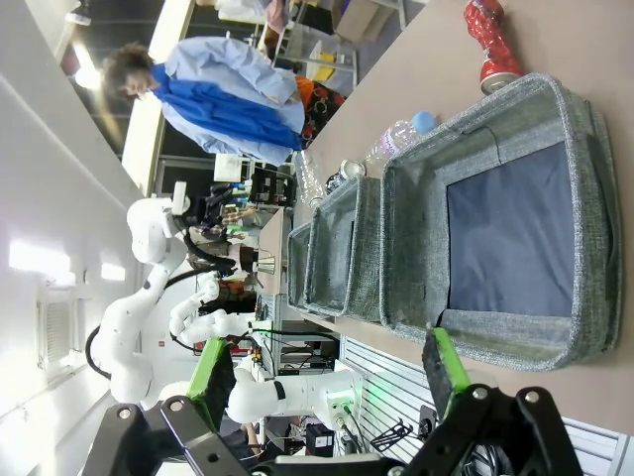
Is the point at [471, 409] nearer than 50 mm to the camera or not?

No

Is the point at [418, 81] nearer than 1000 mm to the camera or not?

Yes

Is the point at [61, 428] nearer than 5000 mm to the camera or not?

Yes

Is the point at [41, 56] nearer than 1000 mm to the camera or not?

No

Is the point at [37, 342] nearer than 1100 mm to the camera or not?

No

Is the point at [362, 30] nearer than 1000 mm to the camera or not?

No

